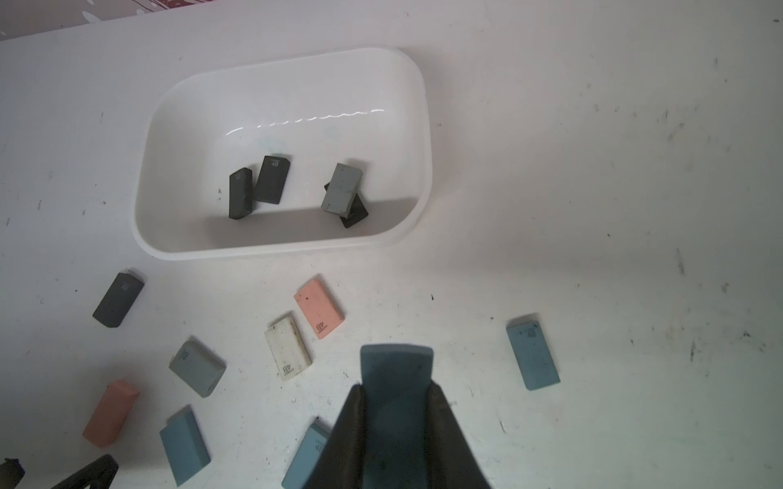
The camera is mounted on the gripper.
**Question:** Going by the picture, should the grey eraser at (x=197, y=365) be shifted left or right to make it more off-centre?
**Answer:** Left.

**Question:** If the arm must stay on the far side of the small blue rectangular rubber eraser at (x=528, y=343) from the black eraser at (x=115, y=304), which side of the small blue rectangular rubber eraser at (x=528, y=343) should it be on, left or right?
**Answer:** Right.

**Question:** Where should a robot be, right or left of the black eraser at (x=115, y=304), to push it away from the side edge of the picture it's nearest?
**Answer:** Left.

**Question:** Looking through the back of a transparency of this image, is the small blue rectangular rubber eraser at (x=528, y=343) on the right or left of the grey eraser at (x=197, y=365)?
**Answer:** Left.

